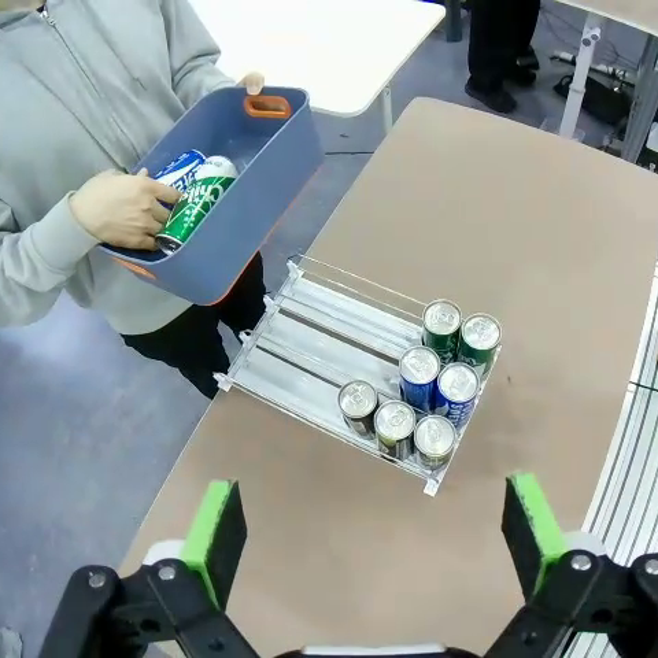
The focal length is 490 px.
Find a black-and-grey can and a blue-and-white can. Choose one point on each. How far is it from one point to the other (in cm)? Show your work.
Black-and-grey can: at (359, 398), depth ≈ 61.8 cm
Blue-and-white can: at (457, 391), depth ≈ 59.1 cm
Gap in the image plane ≈ 11.9 cm
Depth gap = 61.8 - 59.1 = 2.7 cm
Distance = sqrt(gap in the image plane^2 + depth gap^2) = sqrt(11.9^2 + 2.7^2) = 12.2 cm
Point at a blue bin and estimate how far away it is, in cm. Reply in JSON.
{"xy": [230, 113], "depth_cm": 64.4}
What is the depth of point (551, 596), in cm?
8.8
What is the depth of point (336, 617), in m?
0.609
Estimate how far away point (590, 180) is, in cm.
89.8
